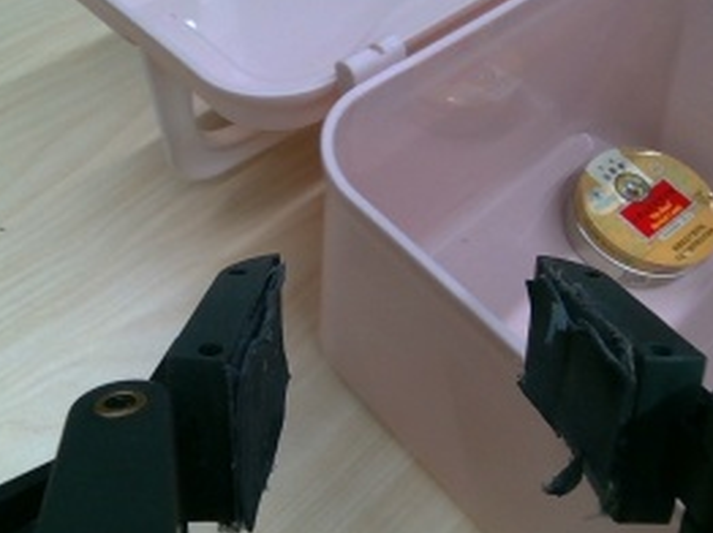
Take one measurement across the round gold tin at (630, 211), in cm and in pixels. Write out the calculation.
Real size ≈ 6.7 cm
Opposite edges: (578, 185), (712, 252)
Apparent size = sqrt((712 - 578)^2 + (252 - 185)^2) = 150 px
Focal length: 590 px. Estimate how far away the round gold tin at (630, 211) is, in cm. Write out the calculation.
Depth = focal length * real size / apparent size = 590 * 6.7 / 150 = 26.4 cm
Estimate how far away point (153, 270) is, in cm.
26.7
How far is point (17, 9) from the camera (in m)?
0.342
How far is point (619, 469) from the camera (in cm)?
7.7
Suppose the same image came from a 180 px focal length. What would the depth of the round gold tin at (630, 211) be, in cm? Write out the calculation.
Depth = focal length * real size / apparent size = 180 * 6.7 / 150 = 8.0 cm
